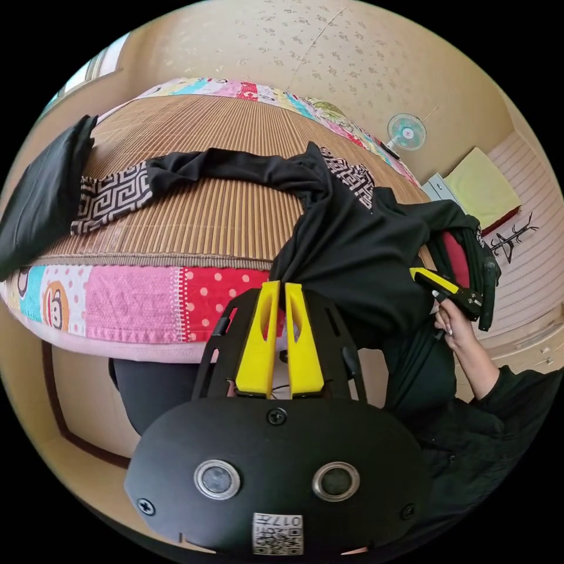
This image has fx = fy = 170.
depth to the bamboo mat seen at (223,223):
24.6 cm.
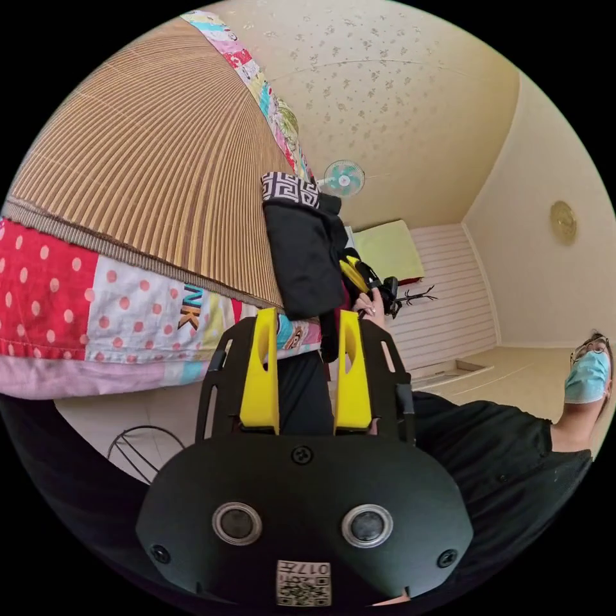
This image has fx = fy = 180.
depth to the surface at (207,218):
23.5 cm.
